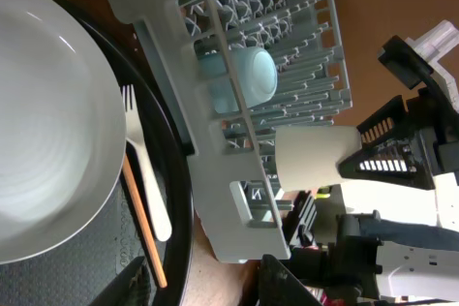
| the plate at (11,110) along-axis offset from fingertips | 14 cm. |
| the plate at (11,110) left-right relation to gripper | Left. |
